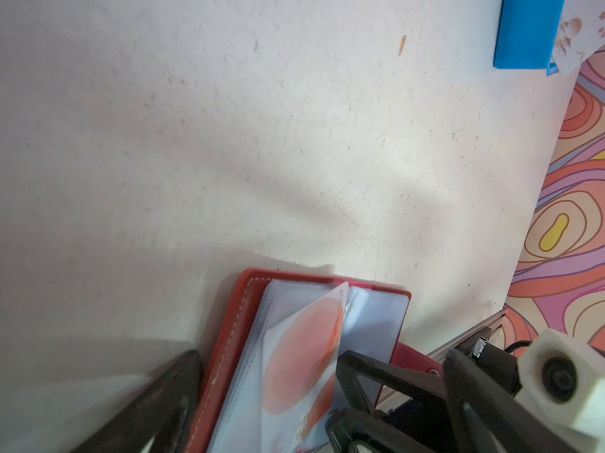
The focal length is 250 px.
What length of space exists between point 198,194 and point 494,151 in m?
0.312

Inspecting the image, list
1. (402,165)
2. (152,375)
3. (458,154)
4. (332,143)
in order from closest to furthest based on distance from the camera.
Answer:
(152,375) → (332,143) → (402,165) → (458,154)

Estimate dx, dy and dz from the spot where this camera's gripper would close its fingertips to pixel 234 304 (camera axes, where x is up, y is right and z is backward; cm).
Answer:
(2.3, -3.2, -0.1)

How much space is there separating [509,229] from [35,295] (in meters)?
0.551

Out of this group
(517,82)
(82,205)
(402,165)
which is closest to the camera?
(82,205)

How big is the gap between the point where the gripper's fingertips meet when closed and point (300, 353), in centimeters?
2.6

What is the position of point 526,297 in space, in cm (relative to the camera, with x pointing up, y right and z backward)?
(-17.0, 57.3, -60.3)

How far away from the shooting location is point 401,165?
0.499 feet

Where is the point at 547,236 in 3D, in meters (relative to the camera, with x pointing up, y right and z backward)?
(-0.024, 0.612, -0.581)

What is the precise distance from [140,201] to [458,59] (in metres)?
0.207

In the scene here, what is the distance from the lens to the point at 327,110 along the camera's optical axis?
107mm

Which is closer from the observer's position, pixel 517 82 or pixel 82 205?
pixel 82 205

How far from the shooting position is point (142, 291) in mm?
83

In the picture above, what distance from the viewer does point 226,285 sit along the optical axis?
100 mm

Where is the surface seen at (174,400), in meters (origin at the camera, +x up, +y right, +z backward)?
(-0.050, -0.039, -0.082)

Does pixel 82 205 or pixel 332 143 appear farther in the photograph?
pixel 332 143

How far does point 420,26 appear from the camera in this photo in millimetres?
131

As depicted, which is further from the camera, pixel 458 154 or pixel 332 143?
pixel 458 154

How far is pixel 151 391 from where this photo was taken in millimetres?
77

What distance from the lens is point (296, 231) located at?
114 millimetres

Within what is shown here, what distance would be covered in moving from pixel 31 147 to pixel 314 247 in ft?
0.308

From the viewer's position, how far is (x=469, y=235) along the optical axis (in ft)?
0.908

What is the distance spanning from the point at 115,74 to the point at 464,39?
8.11 inches

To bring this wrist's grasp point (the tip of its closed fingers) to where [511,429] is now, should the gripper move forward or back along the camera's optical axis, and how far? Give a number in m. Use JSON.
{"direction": "back", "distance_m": 0.036}

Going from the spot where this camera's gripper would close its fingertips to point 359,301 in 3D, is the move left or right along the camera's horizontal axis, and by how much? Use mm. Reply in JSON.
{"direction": "right", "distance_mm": 27}

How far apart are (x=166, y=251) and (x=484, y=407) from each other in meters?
0.104

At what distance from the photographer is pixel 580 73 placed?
1.857 feet
